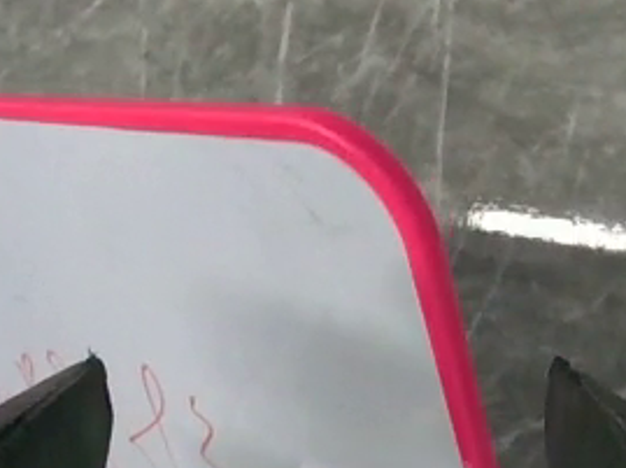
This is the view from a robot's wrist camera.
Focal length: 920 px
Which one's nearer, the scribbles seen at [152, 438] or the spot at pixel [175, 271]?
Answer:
The spot at pixel [175, 271] is nearer the lens.
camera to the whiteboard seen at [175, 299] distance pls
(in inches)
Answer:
Approximately 9.6 inches.
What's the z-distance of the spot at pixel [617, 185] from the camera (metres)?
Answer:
It's roughly 0.340 metres from the lens.
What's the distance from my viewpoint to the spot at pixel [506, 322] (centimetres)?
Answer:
Roughly 36.6 centimetres.
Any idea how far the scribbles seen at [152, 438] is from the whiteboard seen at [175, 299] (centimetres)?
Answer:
Estimated: 8.2 centimetres.
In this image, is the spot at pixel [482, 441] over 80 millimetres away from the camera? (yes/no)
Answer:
Yes.
